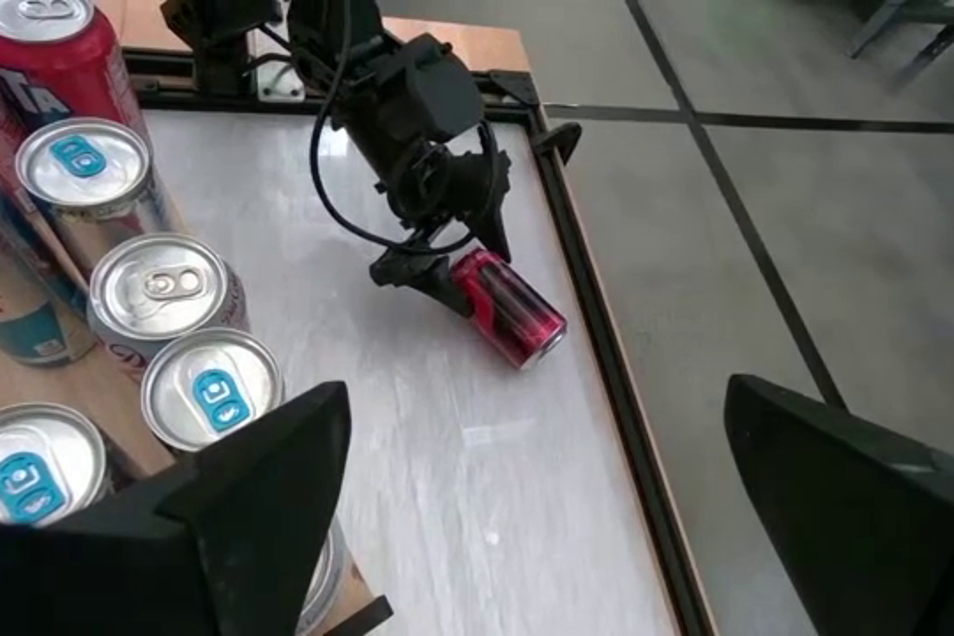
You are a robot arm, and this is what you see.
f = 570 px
Question: To grab the red can at 45,37, should the gripper move toward the left or right side of the image?
Answer: left

Question: Rotate this image 180 degrees: would the silver can at 166,288 then appear lower than the red can at 45,37?
Answer: no

Question: A card covers exactly one half of the image, left or right. Which half must it be if the silver can at 166,288 is hidden?
Answer: left

